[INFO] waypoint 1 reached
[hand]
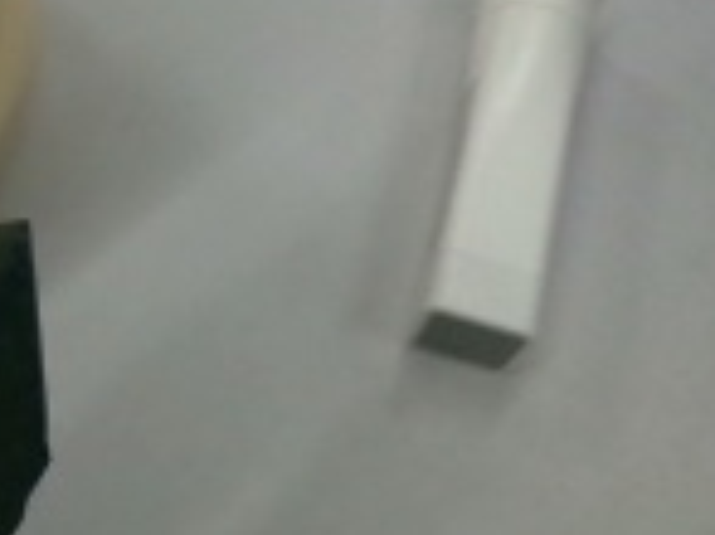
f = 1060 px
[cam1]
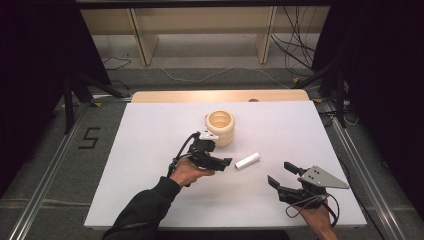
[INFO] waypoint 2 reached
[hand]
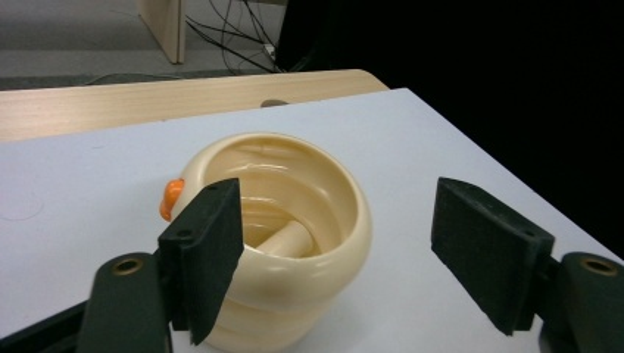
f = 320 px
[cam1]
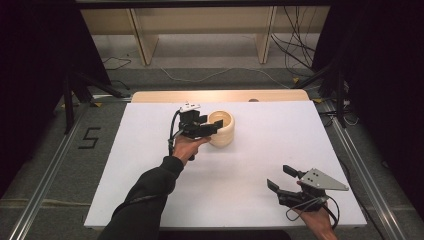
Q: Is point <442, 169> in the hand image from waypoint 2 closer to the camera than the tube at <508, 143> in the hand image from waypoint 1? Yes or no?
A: No.
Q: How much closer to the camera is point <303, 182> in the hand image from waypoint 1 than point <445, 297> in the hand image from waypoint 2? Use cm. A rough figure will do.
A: 5 cm.
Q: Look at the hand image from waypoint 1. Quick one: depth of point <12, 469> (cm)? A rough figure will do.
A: 9 cm.
